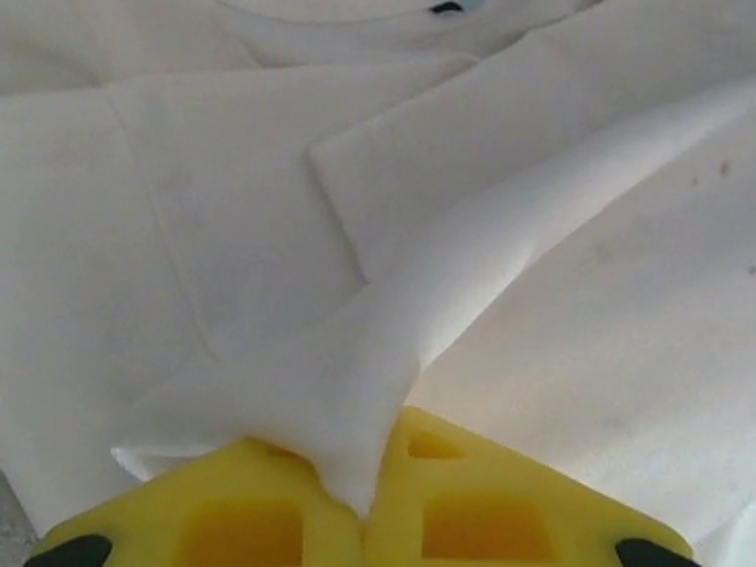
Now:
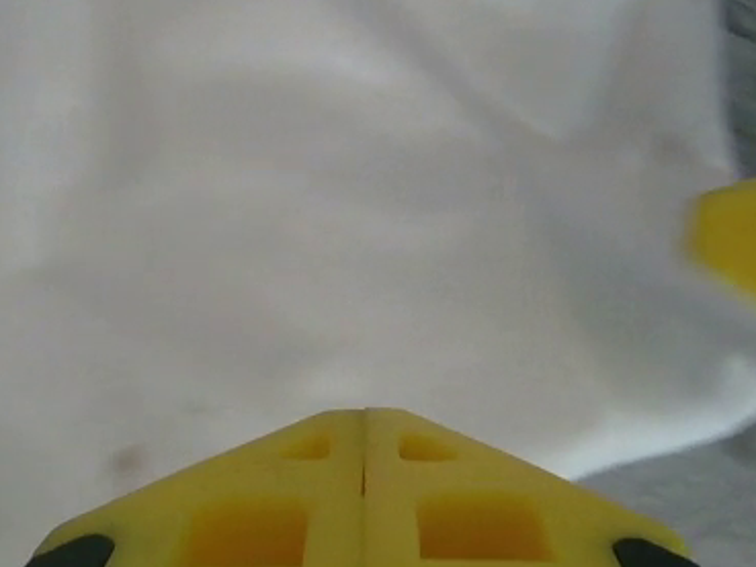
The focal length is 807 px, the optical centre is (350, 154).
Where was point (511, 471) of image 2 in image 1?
on the gripper
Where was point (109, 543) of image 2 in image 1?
on the gripper
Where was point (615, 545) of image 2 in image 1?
on the gripper
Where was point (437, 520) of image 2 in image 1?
on the gripper
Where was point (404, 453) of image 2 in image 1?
on the gripper
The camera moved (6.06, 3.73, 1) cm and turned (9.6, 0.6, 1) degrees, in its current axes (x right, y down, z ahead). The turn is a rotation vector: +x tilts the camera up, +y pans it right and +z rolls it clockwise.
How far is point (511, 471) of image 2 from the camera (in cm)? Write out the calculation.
Same point in image 1: it moves with the camera, so can't triangulate
Depth by eye ≈ 7.5 cm
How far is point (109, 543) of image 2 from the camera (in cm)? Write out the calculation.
Same point in image 1: it moves with the camera, so can't triangulate
Depth by eye ≈ 6.3 cm
